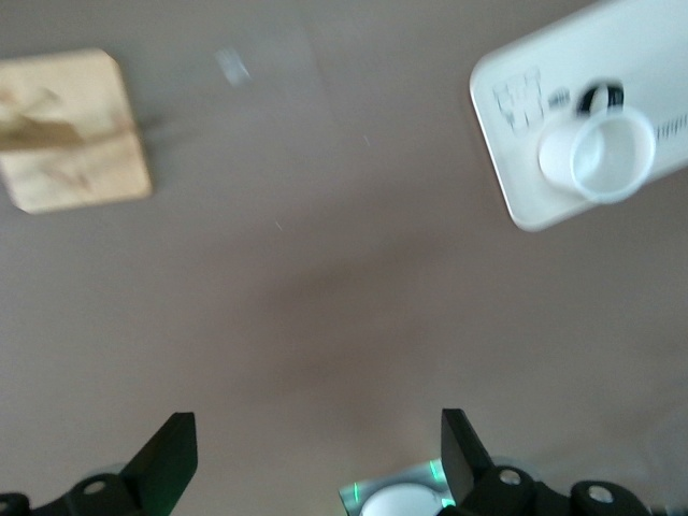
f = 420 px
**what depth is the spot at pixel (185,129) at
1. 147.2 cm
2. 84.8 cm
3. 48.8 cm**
3.

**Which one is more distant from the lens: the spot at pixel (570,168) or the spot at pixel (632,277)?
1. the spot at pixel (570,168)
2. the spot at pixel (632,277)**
2.

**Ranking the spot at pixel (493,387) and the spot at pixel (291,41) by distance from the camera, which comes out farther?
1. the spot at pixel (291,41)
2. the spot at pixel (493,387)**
2.

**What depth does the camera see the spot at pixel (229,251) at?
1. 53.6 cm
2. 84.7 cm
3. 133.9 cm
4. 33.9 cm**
1.

